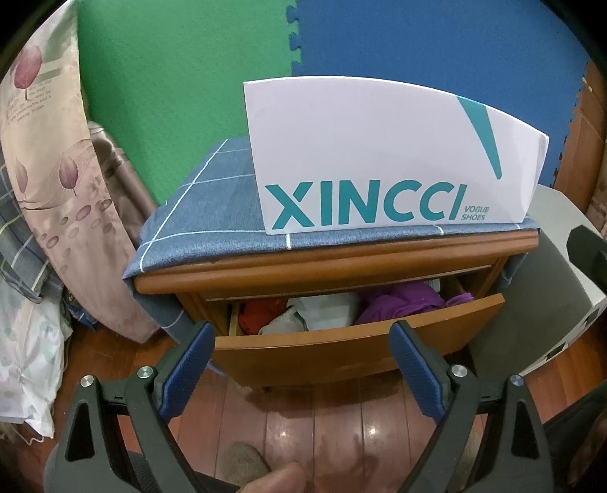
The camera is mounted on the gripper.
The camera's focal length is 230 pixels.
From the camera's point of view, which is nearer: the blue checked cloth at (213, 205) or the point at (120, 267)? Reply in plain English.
The blue checked cloth at (213, 205) is closer to the camera.
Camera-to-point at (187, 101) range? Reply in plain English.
20.0 inches.
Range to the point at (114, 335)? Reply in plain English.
About 24.5 inches.
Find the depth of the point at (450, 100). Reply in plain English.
Somewhere near 5.0 inches.
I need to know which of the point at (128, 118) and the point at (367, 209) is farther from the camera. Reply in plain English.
It's the point at (128, 118).
